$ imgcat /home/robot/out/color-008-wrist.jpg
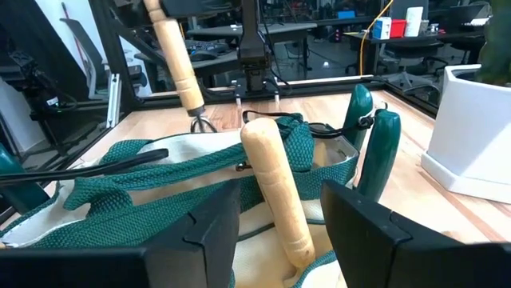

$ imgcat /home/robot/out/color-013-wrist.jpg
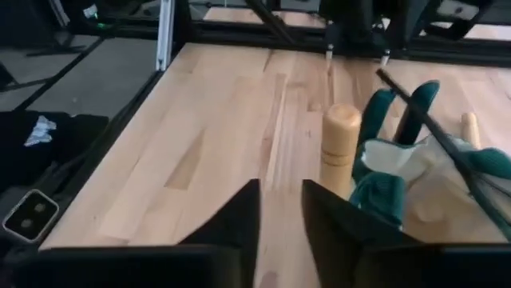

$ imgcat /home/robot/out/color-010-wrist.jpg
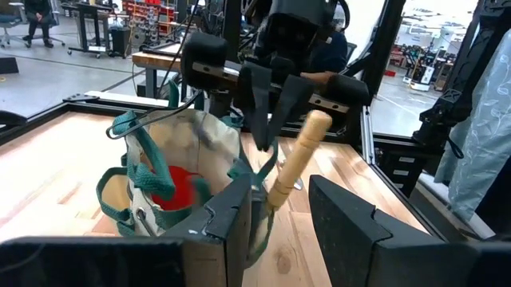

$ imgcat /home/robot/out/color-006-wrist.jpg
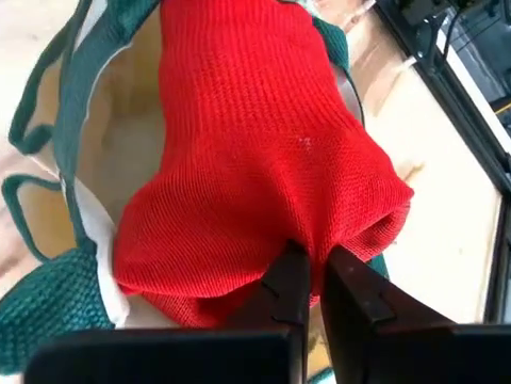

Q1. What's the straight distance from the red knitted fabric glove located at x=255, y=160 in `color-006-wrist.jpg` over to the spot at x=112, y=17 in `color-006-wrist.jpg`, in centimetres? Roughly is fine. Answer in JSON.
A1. {"estimate_cm": 8}

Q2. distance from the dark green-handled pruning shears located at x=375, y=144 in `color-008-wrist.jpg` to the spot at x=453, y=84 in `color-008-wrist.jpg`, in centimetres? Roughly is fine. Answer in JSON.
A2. {"estimate_cm": 24}

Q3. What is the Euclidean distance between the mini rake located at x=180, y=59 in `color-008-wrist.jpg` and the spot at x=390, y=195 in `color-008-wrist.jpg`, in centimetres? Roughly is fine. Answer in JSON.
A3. {"estimate_cm": 30}

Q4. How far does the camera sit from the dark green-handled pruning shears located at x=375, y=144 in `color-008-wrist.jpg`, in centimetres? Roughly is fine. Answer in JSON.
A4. {"estimate_cm": 14}

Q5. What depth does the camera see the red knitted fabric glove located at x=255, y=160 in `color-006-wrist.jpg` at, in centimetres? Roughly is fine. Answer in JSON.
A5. {"estimate_cm": 11}

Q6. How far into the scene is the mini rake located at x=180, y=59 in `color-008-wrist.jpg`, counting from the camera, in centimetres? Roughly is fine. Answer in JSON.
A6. {"estimate_cm": 18}

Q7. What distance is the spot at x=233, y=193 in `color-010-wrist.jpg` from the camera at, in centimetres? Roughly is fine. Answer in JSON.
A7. {"estimate_cm": 9}

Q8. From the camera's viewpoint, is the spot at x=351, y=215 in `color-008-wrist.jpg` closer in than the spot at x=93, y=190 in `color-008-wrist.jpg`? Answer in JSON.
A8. {"estimate": true}

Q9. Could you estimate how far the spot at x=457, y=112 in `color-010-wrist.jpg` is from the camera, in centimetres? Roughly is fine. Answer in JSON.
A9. {"estimate_cm": 70}

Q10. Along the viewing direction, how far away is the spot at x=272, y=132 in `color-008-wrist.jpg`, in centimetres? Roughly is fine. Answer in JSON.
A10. {"estimate_cm": 11}

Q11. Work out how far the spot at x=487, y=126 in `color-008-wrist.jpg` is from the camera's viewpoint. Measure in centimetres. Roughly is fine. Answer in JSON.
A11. {"estimate_cm": 28}

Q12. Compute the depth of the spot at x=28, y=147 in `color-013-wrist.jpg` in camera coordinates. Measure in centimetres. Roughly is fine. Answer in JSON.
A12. {"estimate_cm": 52}

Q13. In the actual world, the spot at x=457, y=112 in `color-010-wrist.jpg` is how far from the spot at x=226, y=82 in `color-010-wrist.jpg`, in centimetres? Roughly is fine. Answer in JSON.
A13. {"estimate_cm": 72}

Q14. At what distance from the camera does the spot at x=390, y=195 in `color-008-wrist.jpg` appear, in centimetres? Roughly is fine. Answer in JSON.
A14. {"estimate_cm": 34}

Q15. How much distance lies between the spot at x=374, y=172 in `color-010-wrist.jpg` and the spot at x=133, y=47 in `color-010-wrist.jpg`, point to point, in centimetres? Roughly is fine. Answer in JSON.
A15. {"estimate_cm": 526}

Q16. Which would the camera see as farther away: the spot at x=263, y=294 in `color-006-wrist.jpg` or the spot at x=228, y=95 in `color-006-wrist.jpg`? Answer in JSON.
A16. {"estimate": "spot at x=228, y=95 in `color-006-wrist.jpg`"}

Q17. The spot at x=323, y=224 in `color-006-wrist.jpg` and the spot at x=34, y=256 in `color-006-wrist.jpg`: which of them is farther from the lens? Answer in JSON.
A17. {"estimate": "spot at x=34, y=256 in `color-006-wrist.jpg`"}

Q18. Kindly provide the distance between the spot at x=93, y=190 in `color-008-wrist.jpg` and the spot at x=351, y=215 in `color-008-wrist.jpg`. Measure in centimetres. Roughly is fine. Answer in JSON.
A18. {"estimate_cm": 13}

